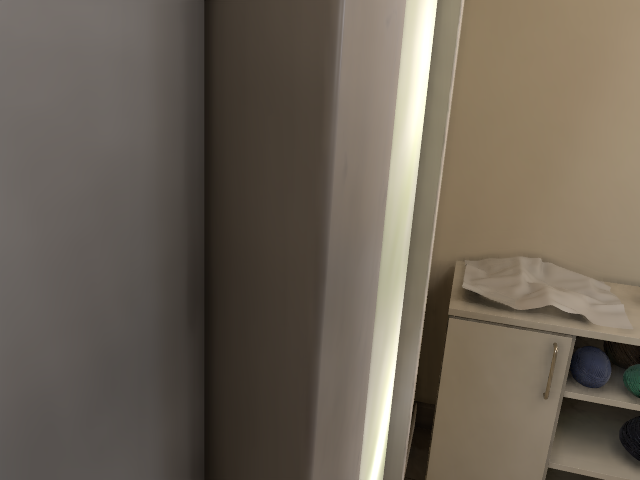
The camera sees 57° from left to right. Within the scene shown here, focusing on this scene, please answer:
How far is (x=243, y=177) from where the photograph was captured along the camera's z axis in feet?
0.544

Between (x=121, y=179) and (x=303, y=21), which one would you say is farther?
(x=303, y=21)

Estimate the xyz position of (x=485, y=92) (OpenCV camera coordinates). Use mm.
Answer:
(510, -455, 1810)

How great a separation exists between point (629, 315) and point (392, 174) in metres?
1.324

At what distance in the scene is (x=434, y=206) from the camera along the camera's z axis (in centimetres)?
86.6

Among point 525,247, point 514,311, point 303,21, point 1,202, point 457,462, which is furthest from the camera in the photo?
point 525,247

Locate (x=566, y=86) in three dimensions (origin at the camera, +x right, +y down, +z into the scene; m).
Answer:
(0.733, -0.456, 1.746)

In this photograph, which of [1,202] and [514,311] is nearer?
[1,202]

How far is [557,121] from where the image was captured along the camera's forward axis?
1780mm

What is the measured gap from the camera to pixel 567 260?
1.888 metres

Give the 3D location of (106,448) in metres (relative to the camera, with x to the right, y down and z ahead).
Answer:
(-0.049, 0.048, 0.136)

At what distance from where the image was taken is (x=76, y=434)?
12.3cm

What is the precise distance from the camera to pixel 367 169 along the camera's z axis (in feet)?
0.701

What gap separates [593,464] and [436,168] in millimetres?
1246

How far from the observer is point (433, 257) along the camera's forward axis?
2002mm

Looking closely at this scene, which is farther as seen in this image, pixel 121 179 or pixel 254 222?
pixel 254 222

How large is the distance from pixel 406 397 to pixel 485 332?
2.222 feet

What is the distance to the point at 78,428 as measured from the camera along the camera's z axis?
4.88 inches

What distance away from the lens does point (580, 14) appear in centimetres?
168.4

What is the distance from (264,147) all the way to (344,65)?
31 mm

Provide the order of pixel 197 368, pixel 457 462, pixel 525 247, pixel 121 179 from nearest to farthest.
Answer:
pixel 121 179 < pixel 197 368 < pixel 457 462 < pixel 525 247

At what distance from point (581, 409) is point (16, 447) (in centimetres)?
209.0

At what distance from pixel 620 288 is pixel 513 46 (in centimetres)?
80.9
